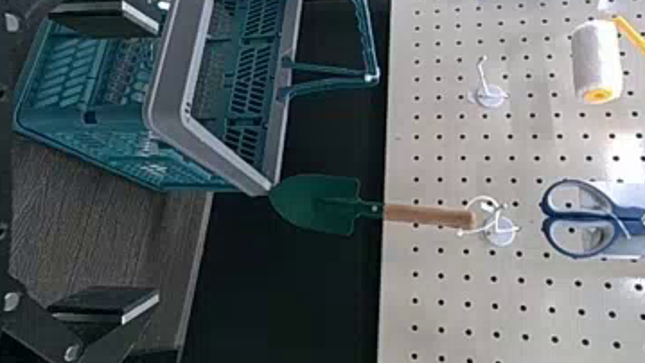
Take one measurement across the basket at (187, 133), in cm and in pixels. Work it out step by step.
Physical span ≈ 33.1 cm
Edges: (24, 68), (378, 72)
Span in pixels = √((378 - 24)² + (72 - 68)²) = 354 px
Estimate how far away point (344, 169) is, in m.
0.546
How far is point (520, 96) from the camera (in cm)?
50.8
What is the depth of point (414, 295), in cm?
45.0
